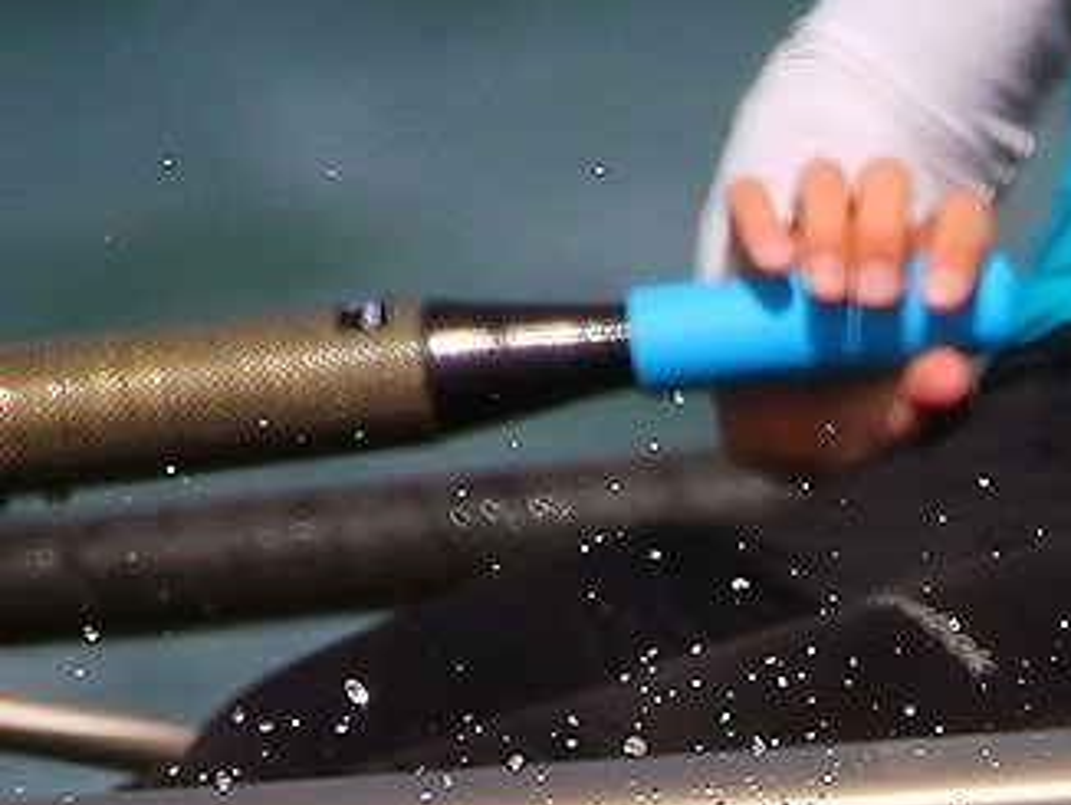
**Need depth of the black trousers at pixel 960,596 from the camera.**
204.7 cm

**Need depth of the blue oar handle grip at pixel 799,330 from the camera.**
221.6 cm

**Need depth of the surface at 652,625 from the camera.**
209.0 cm

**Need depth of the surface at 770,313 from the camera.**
222.3 cm

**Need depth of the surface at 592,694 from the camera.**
205.1 cm

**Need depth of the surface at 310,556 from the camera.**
240.8 cm

